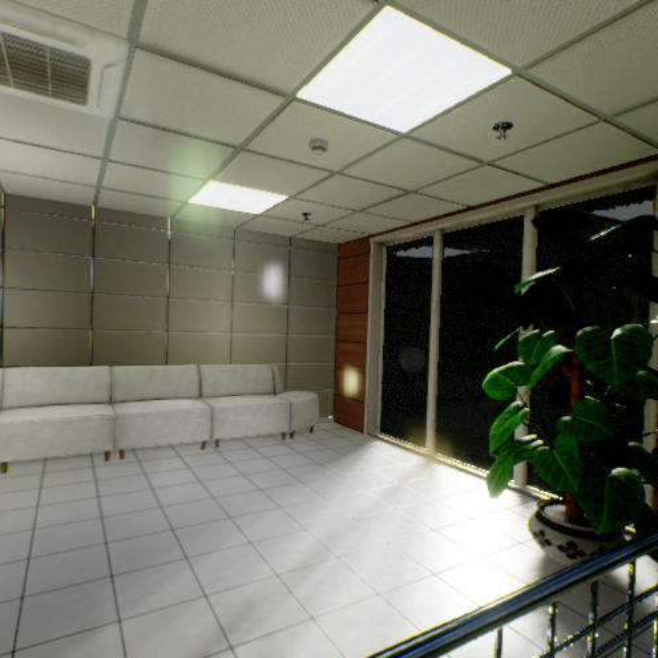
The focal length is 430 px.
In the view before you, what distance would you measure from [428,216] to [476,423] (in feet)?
9.16

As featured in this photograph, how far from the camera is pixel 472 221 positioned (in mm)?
5544

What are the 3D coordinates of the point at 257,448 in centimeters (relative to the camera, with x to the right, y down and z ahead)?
(-103, 170, 596)

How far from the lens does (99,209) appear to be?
5.82 meters

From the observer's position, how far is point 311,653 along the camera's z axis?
2222 millimetres

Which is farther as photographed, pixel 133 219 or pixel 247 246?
pixel 247 246

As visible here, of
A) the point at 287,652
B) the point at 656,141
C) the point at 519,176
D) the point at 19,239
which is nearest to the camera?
the point at 287,652

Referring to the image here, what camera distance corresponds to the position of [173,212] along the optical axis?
19.5 ft

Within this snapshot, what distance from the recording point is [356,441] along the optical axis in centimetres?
653

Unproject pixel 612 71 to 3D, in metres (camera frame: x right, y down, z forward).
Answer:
(1.65, -1.51, 2.58)

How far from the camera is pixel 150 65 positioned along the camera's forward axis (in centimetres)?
259

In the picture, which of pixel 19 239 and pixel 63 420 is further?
pixel 19 239

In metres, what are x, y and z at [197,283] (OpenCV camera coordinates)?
(-2.05, -0.69, 6.54)

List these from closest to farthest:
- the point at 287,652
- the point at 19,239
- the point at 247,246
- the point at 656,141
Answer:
the point at 287,652
the point at 656,141
the point at 19,239
the point at 247,246

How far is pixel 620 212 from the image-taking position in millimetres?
4113

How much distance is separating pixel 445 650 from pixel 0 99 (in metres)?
4.09

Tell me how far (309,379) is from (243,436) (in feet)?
5.30

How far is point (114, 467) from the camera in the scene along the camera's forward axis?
495 cm

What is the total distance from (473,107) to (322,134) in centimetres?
115

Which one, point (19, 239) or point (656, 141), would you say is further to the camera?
point (19, 239)

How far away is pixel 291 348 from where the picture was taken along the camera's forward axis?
24.3 ft

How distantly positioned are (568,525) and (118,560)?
10.7 ft

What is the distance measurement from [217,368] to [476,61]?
5.29 m
